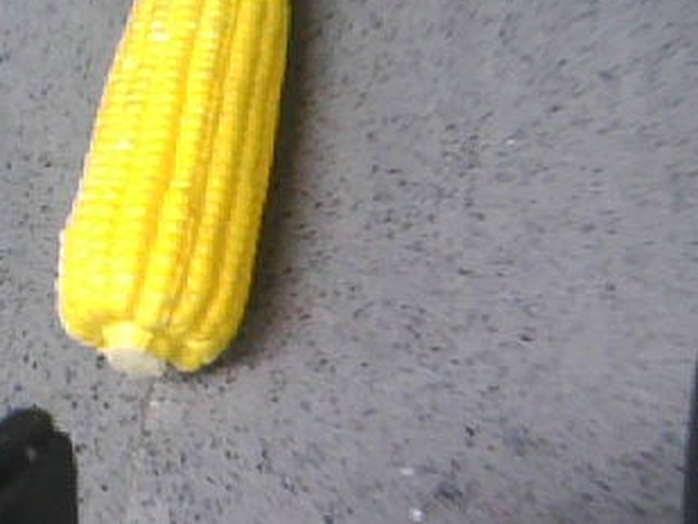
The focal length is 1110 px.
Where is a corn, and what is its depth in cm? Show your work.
Pixel: (159, 238)
Edges: (105, 91), (276, 121)
Size in the image = √((276 − 105)² + (121 − 91)²) = 174 px
True size ≈ 4.8 cm
Distance = focal length × true size / size in the image = 1110 × 4.8 / 174 = 30.6 cm
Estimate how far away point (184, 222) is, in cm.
28.1
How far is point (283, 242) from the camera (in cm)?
32.5
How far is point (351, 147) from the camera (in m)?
0.338
